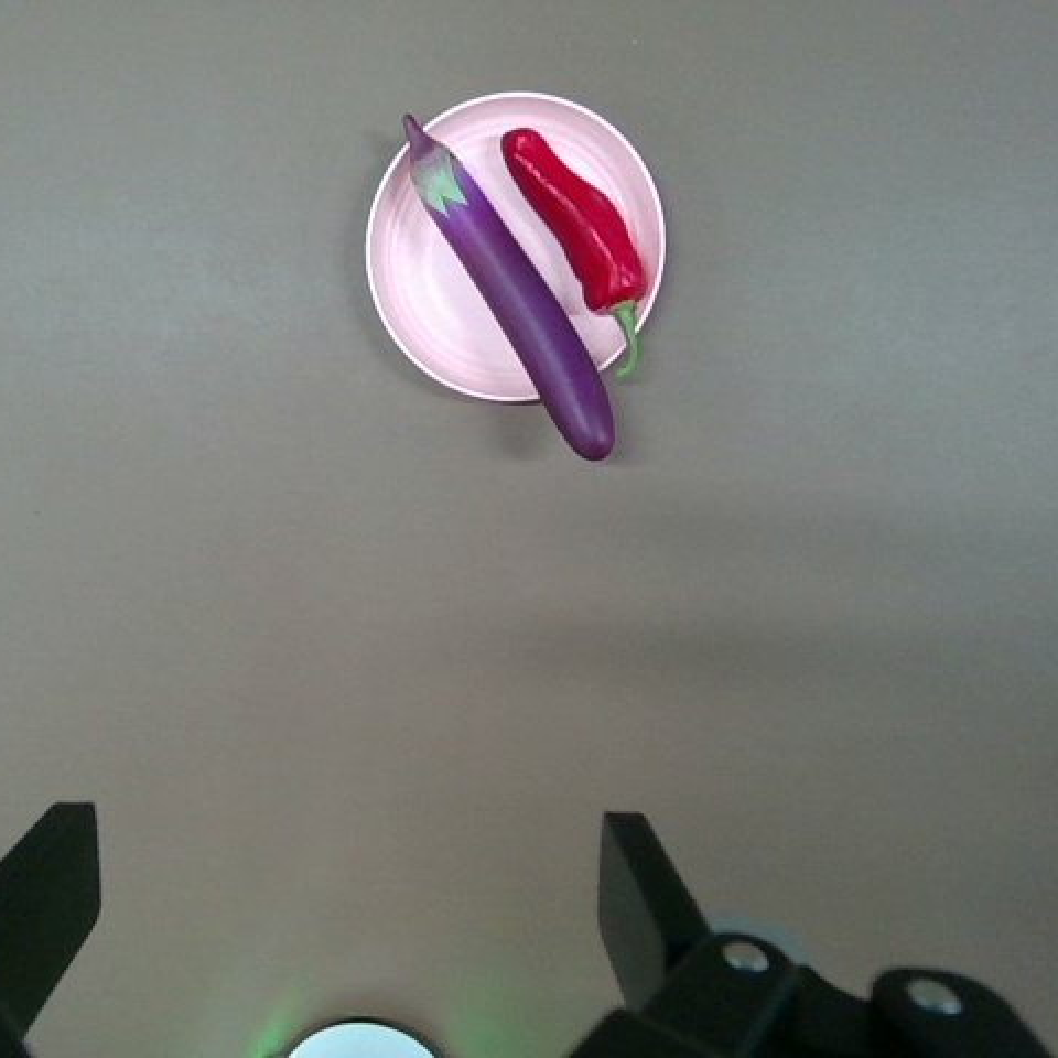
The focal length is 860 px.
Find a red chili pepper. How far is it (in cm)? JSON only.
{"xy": [580, 214], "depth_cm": 54.7}
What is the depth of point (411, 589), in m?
0.63
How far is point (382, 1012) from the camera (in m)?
0.69
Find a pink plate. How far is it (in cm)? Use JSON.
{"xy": [428, 303], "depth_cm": 59.5}
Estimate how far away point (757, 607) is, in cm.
62.5
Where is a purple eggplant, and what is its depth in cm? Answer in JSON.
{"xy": [532, 318], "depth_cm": 53.8}
